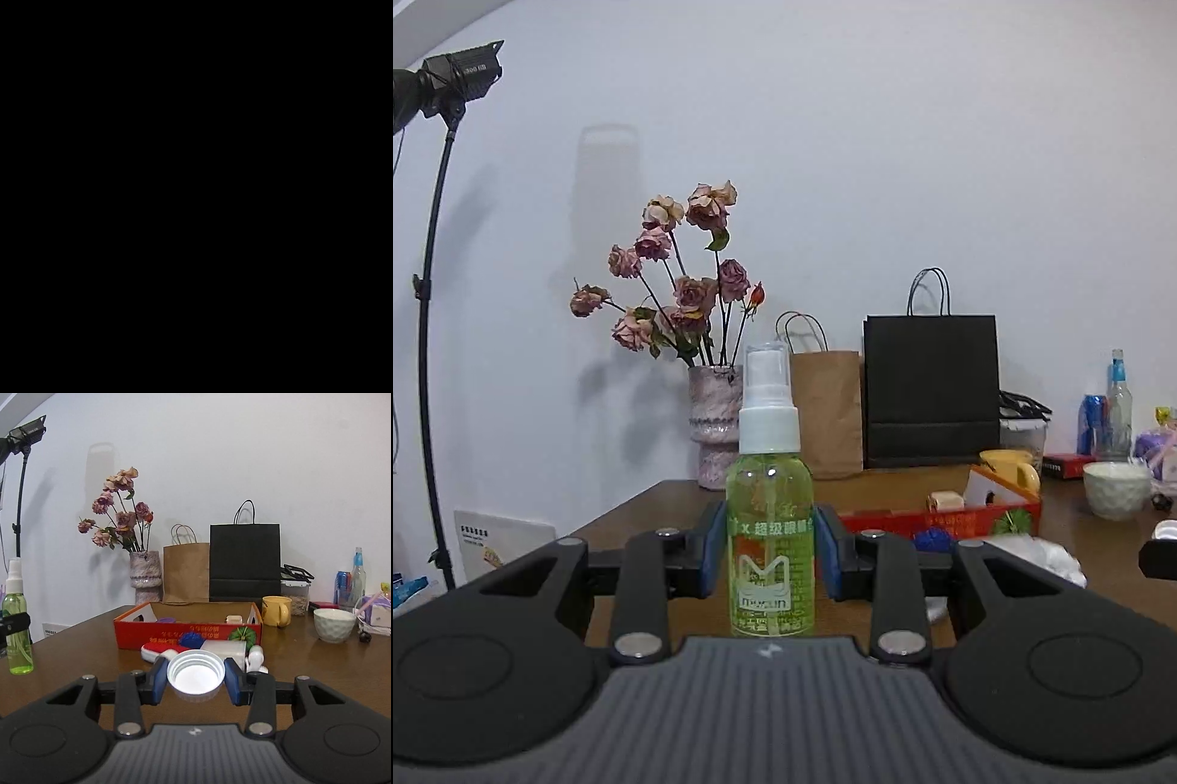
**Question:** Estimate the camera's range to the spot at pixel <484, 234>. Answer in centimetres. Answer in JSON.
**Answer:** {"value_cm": 104.8}

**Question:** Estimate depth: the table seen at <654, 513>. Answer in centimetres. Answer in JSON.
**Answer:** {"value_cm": 69.0}

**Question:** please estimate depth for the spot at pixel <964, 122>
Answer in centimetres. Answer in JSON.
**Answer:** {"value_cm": 86.6}

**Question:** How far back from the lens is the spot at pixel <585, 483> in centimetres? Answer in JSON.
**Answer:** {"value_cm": 102.3}

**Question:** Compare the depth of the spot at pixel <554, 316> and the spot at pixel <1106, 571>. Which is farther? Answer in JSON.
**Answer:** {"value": "spot at pixel <554, 316>"}

